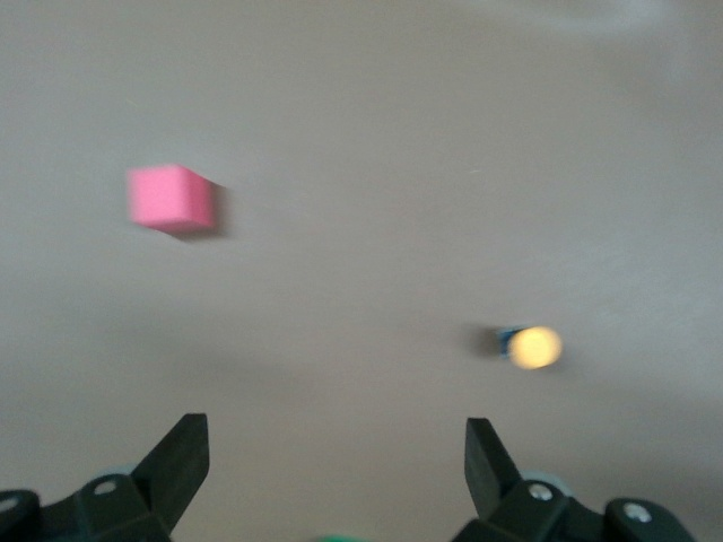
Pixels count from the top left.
Estimate the camera's range to the spot at (494,454).
12.3 cm.
If I'm looking through this camera, how far away is the spot at (381,124)?
50.8 cm.
Estimate the camera's range to the spot at (343,162).
51.1 cm.
dist the spot at (606,113) to the spot at (381,124)?
25.0 cm.
How far does the camera sit from the spot at (92,472)?
53.0 cm.
The spot at (606,113) is how far from the camera?
48.2 cm.
the depth at the spot at (122,355)?
53.2 cm.
